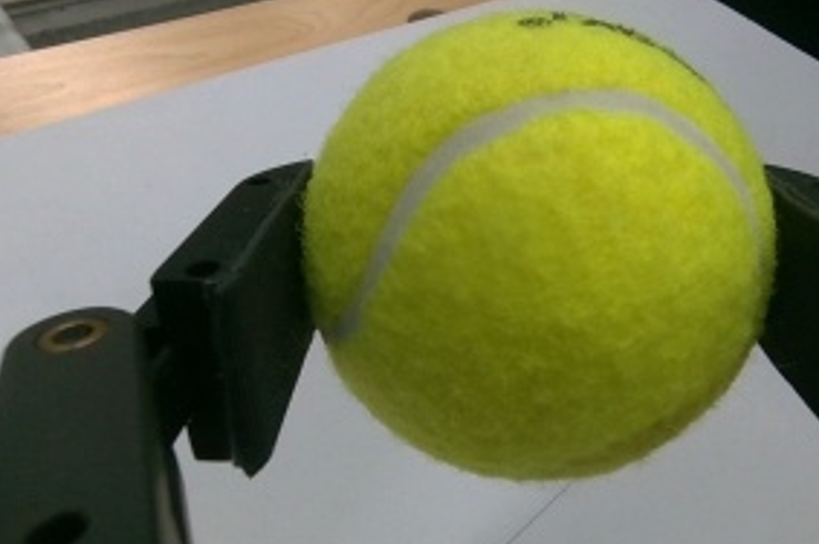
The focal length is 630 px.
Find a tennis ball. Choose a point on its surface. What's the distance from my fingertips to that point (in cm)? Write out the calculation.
Where the fingertips would meet: pixel (516, 233), depth ≈ 10.8 cm
Tennis ball: pixel (542, 218), depth ≈ 5.9 cm
Forward = object depth − fingertip depth = 5.9 − 10.8 = -4.9 cm
Right of the fingertips ≈ 0.0 cm
Down from the fingertips ≈ 0.1 cm
Straight-line distance = √(forward² + right² + down²) = √((-4.9)² + 0.0² + 0.1²) = 4.9 cm
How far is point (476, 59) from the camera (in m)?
0.066
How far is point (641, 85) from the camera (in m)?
0.065
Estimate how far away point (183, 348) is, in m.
0.075
